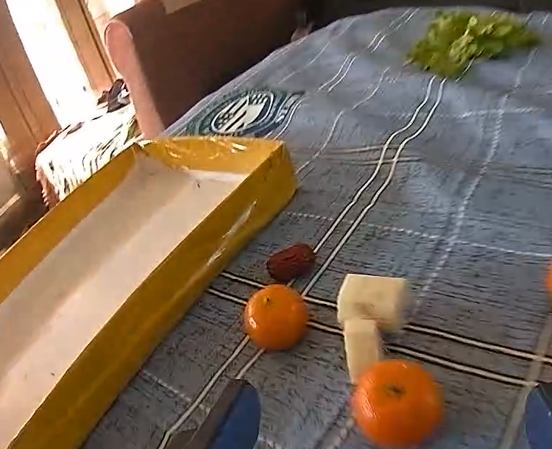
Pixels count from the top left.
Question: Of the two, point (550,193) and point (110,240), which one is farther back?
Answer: point (110,240)

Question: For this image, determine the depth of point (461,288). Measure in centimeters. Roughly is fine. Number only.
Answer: 23

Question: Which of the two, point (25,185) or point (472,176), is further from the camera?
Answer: point (25,185)

